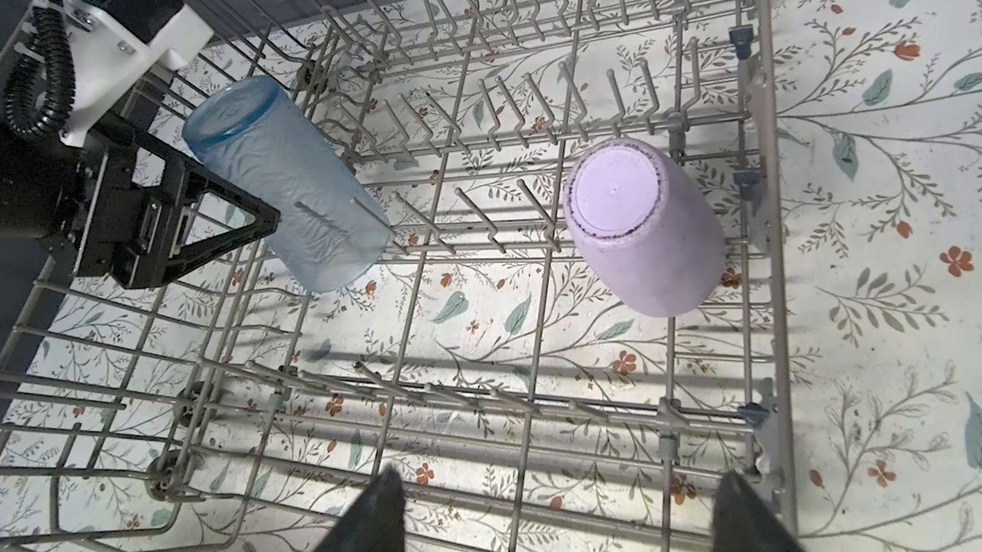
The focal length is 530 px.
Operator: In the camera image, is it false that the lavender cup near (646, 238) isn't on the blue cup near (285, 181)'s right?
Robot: yes
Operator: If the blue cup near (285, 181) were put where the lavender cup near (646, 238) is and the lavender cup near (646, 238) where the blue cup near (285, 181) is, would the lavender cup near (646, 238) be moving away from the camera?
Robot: yes
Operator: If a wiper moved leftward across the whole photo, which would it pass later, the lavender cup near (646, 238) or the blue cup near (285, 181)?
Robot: the blue cup
